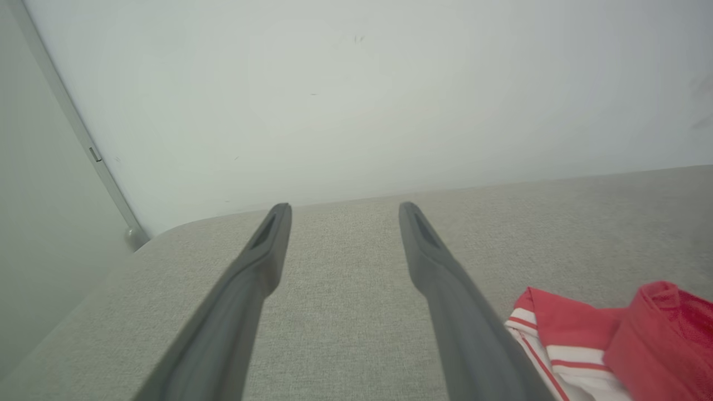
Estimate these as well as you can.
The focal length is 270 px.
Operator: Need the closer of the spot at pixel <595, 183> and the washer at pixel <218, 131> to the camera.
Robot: Not in frame
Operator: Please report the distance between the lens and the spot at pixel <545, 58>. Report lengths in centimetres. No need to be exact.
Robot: 53
